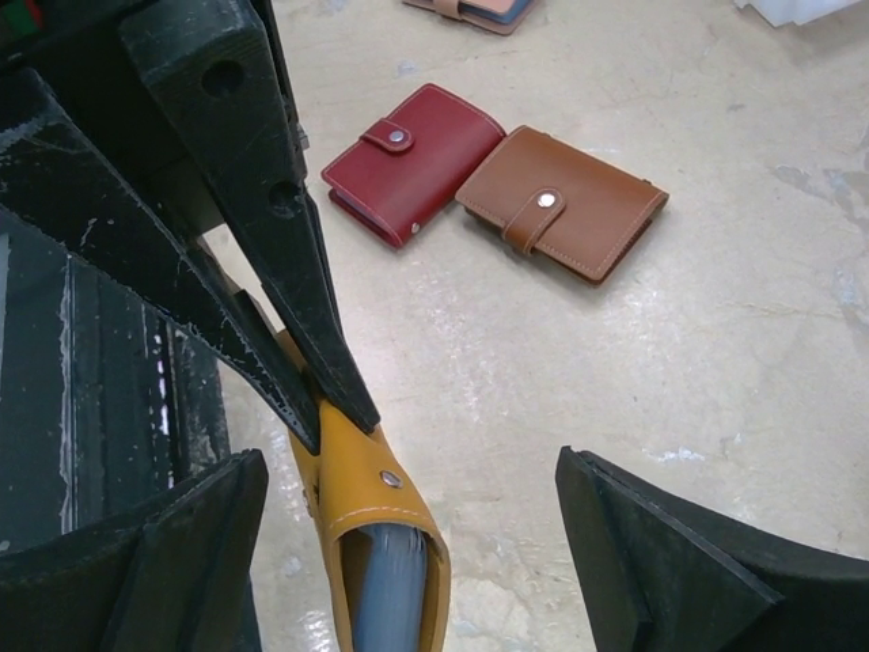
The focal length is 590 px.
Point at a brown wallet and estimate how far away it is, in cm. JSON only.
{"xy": [570, 209], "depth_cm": 34.6}
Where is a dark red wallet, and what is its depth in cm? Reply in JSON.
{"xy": [394, 177], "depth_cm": 37.9}
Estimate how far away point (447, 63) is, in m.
0.444
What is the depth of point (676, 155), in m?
0.375
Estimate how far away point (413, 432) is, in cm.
32.9
